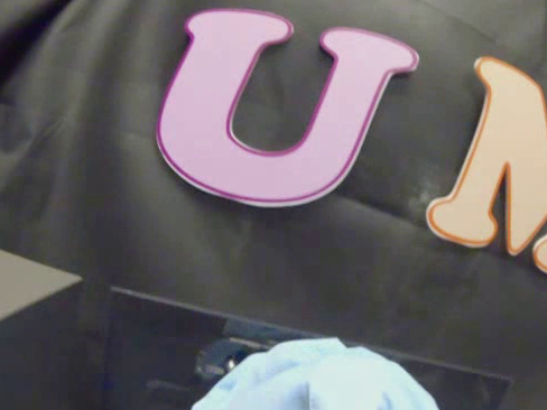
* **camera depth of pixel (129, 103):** 48.2 cm
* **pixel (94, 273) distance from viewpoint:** 49.2 cm
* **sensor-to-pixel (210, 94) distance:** 47.1 cm
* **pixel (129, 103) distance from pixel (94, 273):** 28.0 cm
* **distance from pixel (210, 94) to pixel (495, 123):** 38.5 cm
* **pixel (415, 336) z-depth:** 45.0 cm
